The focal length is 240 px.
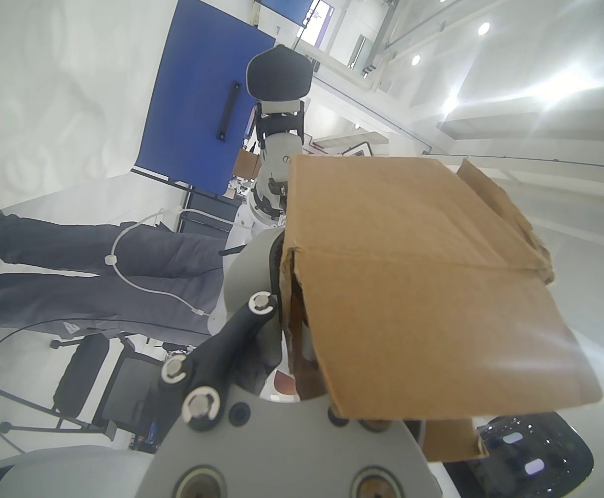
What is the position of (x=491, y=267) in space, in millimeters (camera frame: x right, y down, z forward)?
(65, 6, 80)

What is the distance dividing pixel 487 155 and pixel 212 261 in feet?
22.185

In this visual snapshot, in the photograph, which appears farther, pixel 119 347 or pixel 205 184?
pixel 119 347

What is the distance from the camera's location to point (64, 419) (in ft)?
2.913

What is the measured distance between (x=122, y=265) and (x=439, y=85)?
7.190 m

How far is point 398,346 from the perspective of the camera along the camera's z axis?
2.48 inches

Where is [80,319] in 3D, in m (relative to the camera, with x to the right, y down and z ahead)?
(-0.650, 0.207, 0.631)

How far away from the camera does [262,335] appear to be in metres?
0.082

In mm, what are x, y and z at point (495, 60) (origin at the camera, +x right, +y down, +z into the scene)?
(3717, -3606, 4240)

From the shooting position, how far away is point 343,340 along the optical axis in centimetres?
6.4

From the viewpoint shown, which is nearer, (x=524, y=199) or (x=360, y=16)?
(x=524, y=199)

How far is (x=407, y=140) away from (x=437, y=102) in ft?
3.519

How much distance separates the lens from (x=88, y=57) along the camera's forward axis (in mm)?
238

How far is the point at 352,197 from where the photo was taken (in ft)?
0.324

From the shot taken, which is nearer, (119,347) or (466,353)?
(466,353)

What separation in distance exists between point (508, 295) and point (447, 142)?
7.452 m

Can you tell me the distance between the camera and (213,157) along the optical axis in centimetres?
59.5

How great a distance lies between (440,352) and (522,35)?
6318mm

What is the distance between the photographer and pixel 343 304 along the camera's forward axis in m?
0.069

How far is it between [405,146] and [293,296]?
6.934m

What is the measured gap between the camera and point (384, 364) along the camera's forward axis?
0.060 metres

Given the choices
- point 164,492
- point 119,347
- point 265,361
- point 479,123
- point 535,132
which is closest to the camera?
point 164,492

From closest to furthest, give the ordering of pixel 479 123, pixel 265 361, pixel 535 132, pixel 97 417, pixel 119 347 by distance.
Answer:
pixel 265 361 < pixel 97 417 < pixel 119 347 < pixel 535 132 < pixel 479 123
